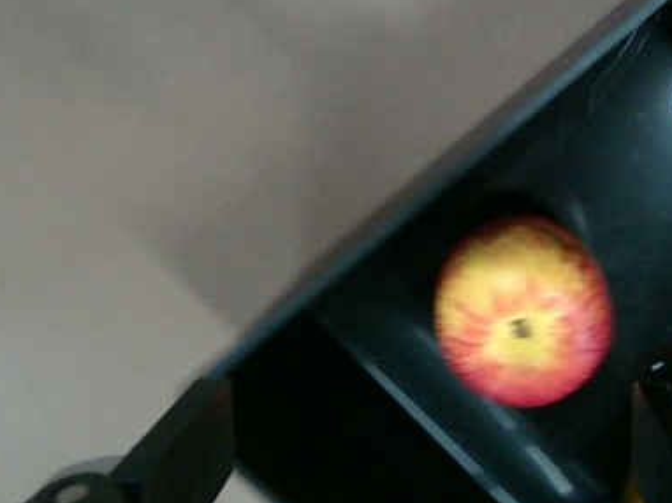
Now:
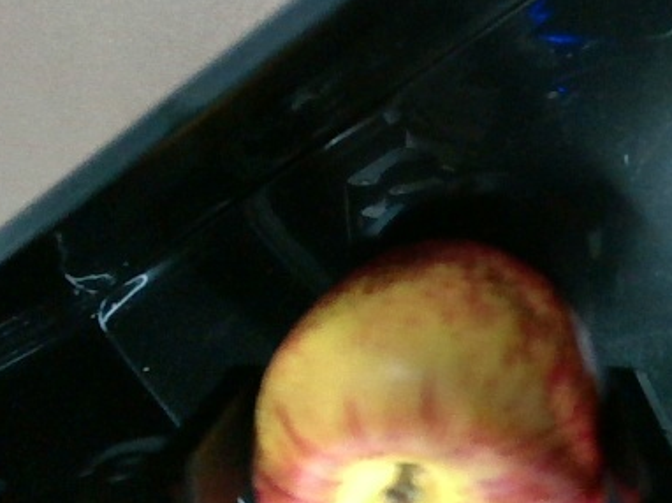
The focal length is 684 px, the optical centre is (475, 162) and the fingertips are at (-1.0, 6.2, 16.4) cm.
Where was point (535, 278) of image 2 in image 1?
[559, 228]
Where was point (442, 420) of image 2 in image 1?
[537, 292]
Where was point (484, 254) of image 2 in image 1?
[535, 219]
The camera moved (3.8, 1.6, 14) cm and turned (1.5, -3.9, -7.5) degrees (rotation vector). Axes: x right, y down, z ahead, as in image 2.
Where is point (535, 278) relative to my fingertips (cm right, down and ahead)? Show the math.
Same point in image 1: (559, 228)
Lens distortion: small
Without the rotation = (559, 228) rotated by (-1.5, 3.9, 7.5) degrees = (596, 260)
Disparity in x = 596 - 535 = 61 px
Pixels from centre = 596 - 475 = 121 px
Depth = (focal length × move right - pixels from centre × move ahead) / disparity = (684 × 3.8 - 121 × 14) / 61 = (2599.2 - 1694) / 61 = 905.2 / 61 = 14.8 cm
Right of the camera = (x - centre x) × depth / focal length = (535 - 475) × 14.8 / 684 = 1.3 cm
Down from the camera = (y - centre y) × depth / focal length = (278 - 162) × 14.8 / 684 = 2.5 cm
Offset = (right, down, depth) - fingertips = (1.3, 2.5, 14.8) - (-1.0, 6.2, 16.4) = (2.3, -3.7, -1.6) cm
Would the fingertips close on that exact spot? no
